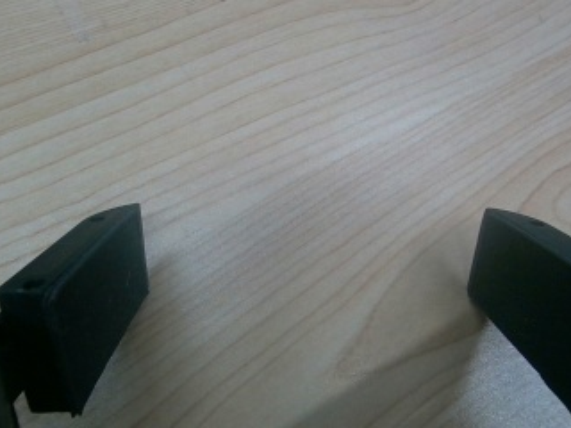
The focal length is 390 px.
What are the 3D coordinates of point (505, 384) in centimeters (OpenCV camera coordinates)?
(5.2, 4.1, 9.3)

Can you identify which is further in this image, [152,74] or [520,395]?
[152,74]

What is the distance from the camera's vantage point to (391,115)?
12.7 cm

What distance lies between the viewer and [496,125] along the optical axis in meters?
0.126

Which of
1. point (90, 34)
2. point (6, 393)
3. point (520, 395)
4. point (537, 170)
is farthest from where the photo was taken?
point (90, 34)

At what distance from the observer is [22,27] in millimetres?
140

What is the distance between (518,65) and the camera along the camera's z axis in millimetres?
138

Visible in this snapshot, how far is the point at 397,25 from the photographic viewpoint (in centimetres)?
14.5

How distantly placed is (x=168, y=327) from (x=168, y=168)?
4.7cm

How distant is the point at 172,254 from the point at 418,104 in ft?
0.300

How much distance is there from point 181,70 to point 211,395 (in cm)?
10.3

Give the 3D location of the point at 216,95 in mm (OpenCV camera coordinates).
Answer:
(-23, -40, 128)

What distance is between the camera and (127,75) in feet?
0.430

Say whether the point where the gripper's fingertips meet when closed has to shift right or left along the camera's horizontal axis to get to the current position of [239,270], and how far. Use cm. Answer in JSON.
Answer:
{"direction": "left", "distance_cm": 1.8}

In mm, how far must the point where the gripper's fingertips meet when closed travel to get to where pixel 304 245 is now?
7

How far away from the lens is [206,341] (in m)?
0.095

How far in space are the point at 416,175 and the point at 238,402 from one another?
0.080 metres

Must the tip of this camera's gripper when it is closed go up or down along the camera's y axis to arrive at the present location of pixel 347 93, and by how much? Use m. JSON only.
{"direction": "up", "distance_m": 0.048}

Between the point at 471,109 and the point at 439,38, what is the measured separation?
33mm

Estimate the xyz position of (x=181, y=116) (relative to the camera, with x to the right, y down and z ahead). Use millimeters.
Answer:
(-34, -31, 124)

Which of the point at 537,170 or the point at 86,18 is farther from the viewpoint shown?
the point at 86,18

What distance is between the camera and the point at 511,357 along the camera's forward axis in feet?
0.314

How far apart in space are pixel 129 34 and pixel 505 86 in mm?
134

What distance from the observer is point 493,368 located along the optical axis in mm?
95

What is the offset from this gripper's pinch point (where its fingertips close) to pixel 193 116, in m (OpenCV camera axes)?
(-0.036, -0.039, 0.010)

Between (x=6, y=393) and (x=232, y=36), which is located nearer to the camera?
(x=6, y=393)

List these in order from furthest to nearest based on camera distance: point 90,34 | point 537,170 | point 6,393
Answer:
point 90,34 > point 537,170 > point 6,393
